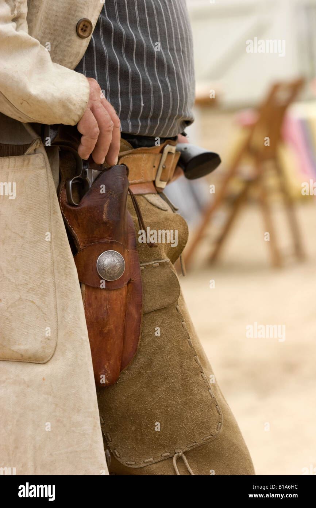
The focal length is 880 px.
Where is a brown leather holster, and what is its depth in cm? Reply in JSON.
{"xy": [98, 292], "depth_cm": 104.0}
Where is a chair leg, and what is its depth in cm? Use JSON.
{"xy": [213, 205], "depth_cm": 362.6}
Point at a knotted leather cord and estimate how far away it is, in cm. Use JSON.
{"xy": [140, 216], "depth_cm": 110.2}
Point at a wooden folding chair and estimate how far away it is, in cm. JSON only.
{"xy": [258, 158], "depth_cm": 356.7}
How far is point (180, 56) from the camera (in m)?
1.16
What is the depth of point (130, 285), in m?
1.06
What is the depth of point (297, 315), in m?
2.77
